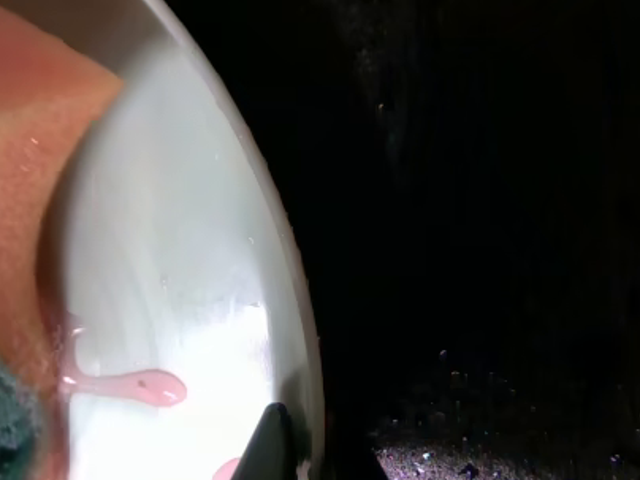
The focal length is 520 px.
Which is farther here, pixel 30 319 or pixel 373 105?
pixel 30 319

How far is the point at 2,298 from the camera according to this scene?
4.70 inches

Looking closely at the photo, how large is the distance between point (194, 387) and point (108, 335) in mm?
24

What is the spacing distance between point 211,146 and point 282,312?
0.034 meters

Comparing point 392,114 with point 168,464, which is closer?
point 392,114

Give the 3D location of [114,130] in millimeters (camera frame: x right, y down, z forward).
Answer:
(-42, -22, 102)

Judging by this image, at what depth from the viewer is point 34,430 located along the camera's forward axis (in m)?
0.126

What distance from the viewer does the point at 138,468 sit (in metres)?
0.121

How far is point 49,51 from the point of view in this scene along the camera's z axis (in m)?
0.101

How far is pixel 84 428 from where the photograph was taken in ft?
0.407

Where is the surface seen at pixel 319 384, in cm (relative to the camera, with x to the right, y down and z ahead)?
(0.0, 2.6, 9.3)

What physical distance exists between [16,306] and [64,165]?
0.039 meters

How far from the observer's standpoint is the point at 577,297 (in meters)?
0.084

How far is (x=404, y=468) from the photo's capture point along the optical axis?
0.099 meters

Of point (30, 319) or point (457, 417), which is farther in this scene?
point (30, 319)

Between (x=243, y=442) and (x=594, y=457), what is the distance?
2.62 inches

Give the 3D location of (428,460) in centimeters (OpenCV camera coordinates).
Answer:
(2.1, 4.2, 9.8)

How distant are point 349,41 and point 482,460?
0.254 feet

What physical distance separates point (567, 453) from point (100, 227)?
0.101m

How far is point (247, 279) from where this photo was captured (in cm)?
9.9

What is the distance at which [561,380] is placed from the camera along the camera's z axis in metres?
0.088
